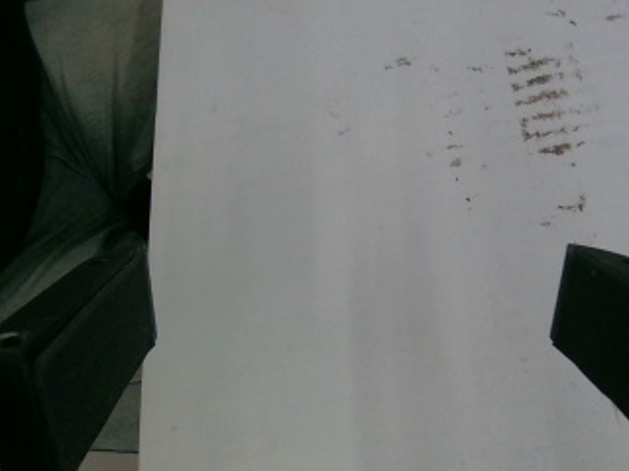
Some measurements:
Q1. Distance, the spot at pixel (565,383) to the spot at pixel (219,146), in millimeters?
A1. Roughly 228 millimeters.

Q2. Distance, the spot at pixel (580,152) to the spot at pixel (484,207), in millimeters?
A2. Roughly 61 millimeters.

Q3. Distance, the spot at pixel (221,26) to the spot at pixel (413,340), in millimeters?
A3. Roughly 239 millimeters.

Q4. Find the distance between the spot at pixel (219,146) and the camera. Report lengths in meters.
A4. Roughly 0.265 meters.

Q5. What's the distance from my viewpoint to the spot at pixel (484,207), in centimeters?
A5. Roughly 23.2 centimeters.

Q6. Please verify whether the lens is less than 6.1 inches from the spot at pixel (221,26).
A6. No.

